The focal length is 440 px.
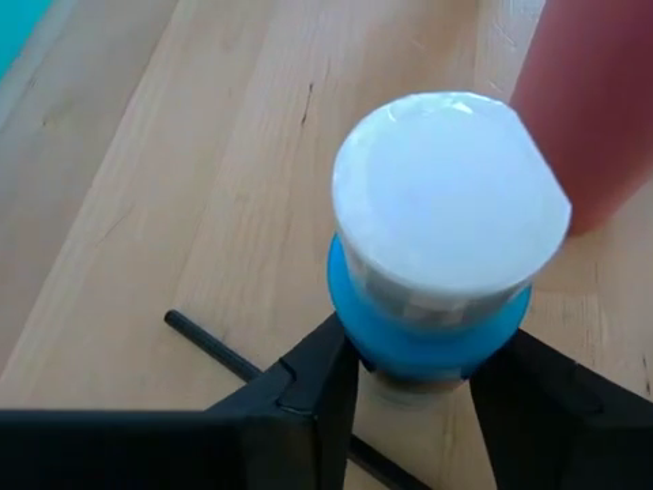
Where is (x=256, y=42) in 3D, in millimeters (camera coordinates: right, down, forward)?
(-30, -89, 199)

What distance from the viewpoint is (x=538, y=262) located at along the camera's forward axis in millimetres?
43

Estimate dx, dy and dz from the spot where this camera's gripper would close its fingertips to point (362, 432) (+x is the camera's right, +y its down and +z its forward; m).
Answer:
(-0.010, 0.035, 0.021)

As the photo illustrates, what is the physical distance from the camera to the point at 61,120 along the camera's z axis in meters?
0.19

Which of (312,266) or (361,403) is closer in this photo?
(361,403)

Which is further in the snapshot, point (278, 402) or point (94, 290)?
point (94, 290)

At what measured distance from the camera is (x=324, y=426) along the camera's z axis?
0.208 ft

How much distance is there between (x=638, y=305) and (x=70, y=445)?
0.16 m

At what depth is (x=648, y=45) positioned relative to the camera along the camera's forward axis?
0.263 feet

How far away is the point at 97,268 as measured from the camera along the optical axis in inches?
6.35

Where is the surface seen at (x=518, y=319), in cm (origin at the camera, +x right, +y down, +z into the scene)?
(2.8, 1.1, 6.2)

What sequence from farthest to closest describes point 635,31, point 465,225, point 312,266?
point 312,266 → point 635,31 → point 465,225

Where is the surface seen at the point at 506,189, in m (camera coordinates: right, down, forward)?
(0.019, -0.006, 0.046)

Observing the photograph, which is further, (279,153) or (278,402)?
(279,153)

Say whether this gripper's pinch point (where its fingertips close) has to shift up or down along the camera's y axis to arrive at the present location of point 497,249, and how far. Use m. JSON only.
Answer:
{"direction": "up", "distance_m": 0.020}

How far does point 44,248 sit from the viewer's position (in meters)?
0.17

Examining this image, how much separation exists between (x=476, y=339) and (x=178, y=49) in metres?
0.19

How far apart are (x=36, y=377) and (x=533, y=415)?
14.9 centimetres

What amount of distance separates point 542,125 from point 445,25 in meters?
0.10

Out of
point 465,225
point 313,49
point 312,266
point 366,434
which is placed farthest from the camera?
point 313,49

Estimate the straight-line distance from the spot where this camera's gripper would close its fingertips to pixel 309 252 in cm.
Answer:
5.7

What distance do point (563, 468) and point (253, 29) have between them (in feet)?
0.67

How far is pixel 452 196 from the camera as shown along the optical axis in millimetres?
46

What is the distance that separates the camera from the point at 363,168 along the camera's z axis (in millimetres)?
49

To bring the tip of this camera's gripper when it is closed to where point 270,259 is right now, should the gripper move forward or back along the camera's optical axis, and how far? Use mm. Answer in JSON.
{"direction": "forward", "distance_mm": 47}

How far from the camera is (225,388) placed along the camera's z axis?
0.14 m

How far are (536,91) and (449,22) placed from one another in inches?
3.86
